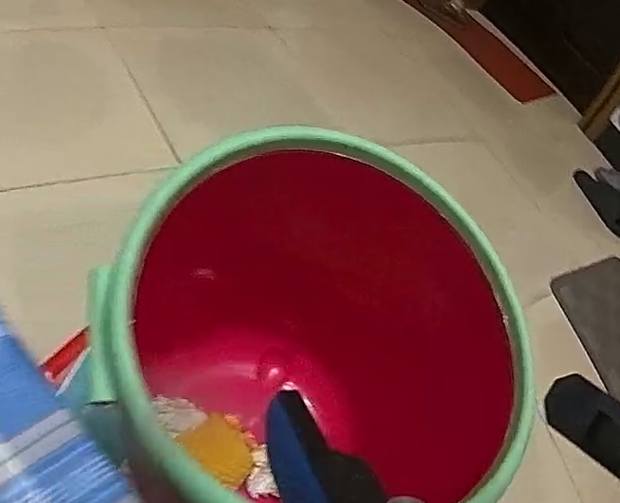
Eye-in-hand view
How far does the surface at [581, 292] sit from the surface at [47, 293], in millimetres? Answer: 1268
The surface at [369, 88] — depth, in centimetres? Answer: 158.7
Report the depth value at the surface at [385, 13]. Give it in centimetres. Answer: 203.2
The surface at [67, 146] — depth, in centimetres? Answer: 100.2
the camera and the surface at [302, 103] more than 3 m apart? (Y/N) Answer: N
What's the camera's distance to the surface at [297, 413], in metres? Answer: 0.109
